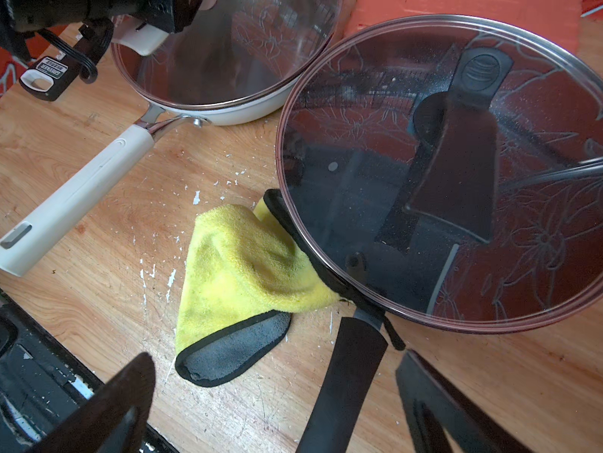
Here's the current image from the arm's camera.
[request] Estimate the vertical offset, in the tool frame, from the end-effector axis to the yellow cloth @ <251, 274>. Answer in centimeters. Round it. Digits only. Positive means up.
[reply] -5
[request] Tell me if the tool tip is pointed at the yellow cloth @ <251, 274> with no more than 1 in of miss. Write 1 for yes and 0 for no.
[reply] 0
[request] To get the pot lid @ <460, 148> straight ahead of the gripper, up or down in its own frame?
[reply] up
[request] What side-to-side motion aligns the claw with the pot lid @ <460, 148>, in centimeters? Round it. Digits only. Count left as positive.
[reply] -11
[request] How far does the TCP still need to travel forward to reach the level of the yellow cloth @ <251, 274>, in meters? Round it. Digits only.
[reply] 0.12
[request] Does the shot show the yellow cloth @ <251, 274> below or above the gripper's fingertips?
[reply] above
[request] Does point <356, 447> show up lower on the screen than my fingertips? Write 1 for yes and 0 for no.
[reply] 1
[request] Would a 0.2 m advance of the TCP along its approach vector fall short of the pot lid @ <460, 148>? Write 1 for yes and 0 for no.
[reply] 0
